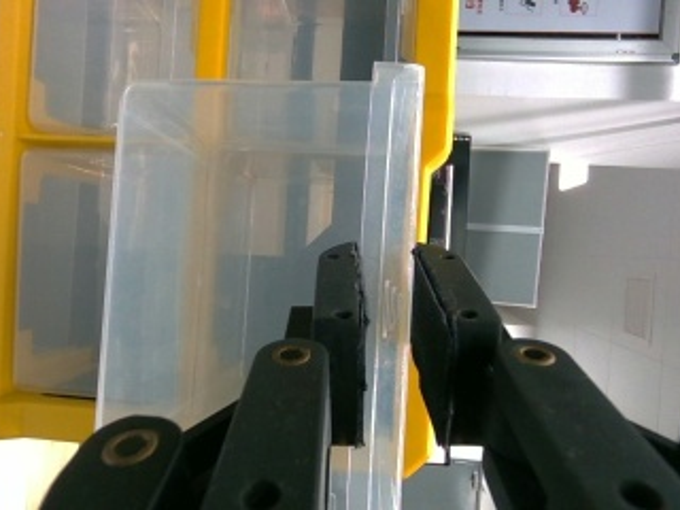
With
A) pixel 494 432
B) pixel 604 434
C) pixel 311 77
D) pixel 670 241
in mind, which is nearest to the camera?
pixel 604 434

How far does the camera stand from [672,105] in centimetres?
141.1

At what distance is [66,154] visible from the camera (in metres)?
0.214

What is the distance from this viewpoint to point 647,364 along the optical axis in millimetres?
2193

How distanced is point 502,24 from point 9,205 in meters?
1.567

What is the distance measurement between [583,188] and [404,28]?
2.499 metres

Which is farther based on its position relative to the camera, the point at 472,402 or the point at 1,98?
the point at 1,98

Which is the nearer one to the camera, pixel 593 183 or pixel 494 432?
pixel 494 432

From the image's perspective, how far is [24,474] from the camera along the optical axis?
0.386 metres

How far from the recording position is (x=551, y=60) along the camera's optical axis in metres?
1.428

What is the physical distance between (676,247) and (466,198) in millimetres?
972

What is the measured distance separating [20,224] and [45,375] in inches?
2.78

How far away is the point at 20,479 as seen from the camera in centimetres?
38.3

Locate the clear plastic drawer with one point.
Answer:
[249,245]

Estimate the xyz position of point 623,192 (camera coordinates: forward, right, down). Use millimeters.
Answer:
(2193, 1369, -302)

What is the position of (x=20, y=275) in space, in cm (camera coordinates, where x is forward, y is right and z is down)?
(21.4, -14.8, 0.9)

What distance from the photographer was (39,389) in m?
0.213

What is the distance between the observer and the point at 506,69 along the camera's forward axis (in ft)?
4.752
